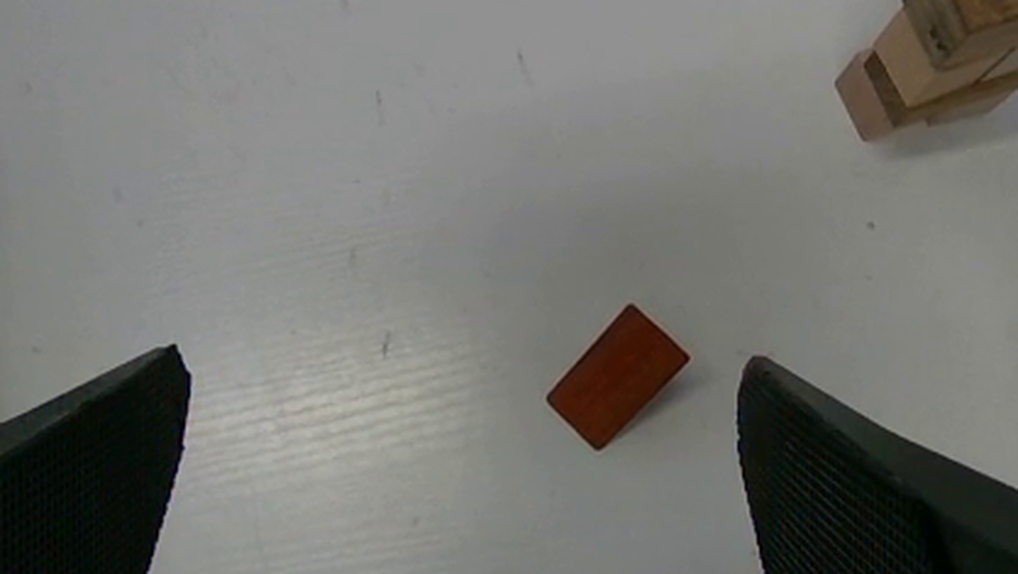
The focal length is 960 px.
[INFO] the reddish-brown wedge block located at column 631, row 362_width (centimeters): 3
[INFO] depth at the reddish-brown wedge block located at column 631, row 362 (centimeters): 35
